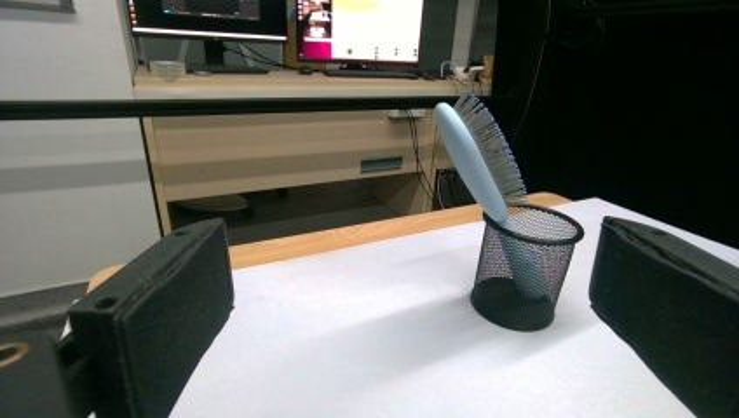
Please tell me the depth of the point at (96,124) as seen from the camera.
The point at (96,124) sits about 1.15 m away.
Work out how far the light blue hairbrush at (471,157) is from the point at (452,70).
Looks like 1.78 m.
Would you say the point at (619,190) or the point at (431,147) is farther from the camera?
The point at (431,147), it's more distant.
Camera-to-light blue hairbrush at (471,157) range?
It's roughly 0.29 m from the lens.
Given 1 m, is the point at (452,70) nearer the camera than that?
No
